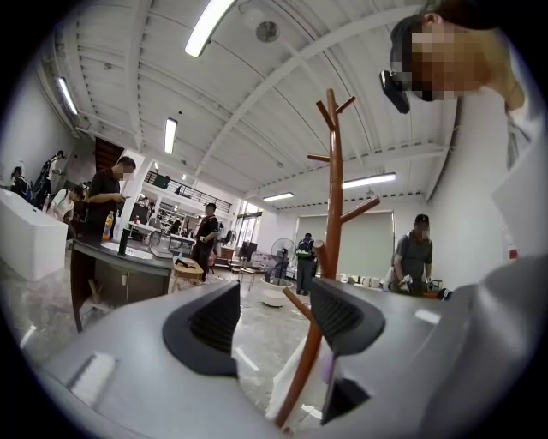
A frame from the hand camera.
estimated depth of pixel (322, 244) - 18 cm
larger camera distance pixel (262, 166) or pixel (208, 291) - Pixel (262, 166)
farther from lens, pixel (228, 138) or pixel (298, 231) - Pixel (298, 231)
distance camera to pixel (267, 239) - 511 cm
depth of pixel (276, 206) - 533 cm
d(pixel (208, 291), pixel (267, 239)) - 512 cm
